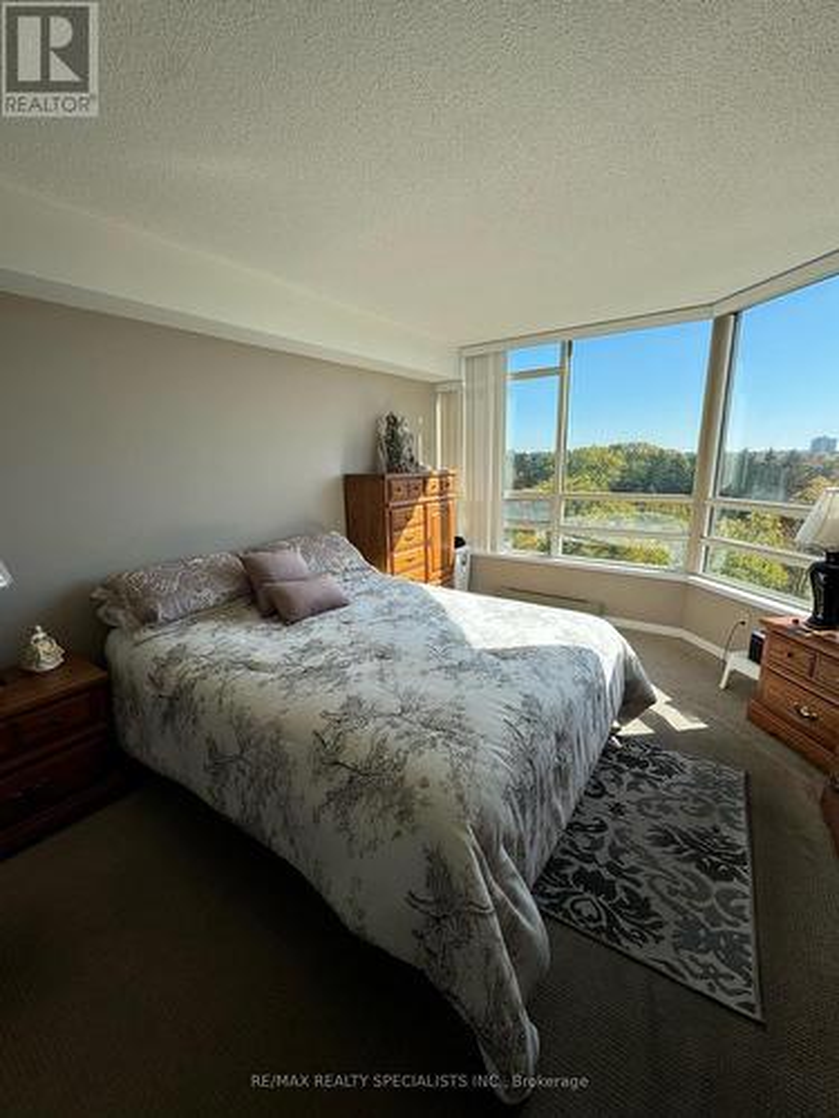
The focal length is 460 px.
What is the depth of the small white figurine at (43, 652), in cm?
205.5
